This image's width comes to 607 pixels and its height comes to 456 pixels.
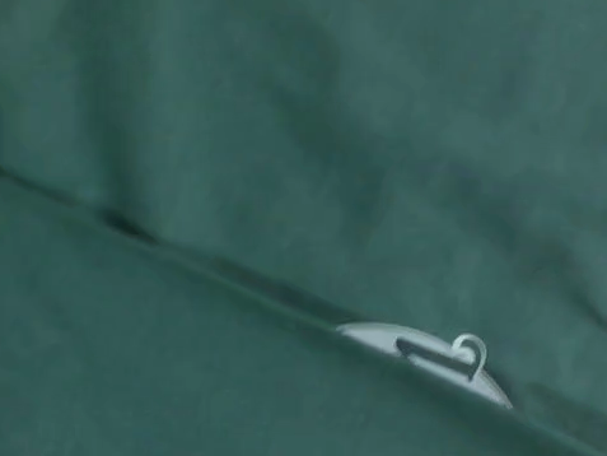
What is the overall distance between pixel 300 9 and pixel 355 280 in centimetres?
7.7

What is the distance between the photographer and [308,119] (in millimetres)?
315

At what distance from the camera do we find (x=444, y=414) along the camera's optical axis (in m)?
0.295

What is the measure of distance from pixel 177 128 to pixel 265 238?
0.039 metres

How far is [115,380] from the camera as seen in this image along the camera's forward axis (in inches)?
11.61

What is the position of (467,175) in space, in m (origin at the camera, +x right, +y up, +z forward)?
(0.043, 0.014, 0.311)

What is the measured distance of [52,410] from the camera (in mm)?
292

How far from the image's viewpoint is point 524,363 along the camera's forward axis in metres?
0.299

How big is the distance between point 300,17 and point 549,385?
119mm

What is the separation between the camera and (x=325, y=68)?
31.8 centimetres

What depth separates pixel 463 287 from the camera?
11.94 inches

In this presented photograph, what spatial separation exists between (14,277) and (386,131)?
106mm

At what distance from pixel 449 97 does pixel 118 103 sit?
0.089 m

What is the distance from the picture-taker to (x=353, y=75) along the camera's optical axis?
0.318 meters

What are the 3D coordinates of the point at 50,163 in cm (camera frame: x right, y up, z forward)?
(-6.8, 1.7, 31.0)

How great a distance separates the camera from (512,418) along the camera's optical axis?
29.6 centimetres

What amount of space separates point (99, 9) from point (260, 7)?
1.73 inches

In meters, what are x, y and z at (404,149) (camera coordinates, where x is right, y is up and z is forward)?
(0.027, 0.021, 0.312)
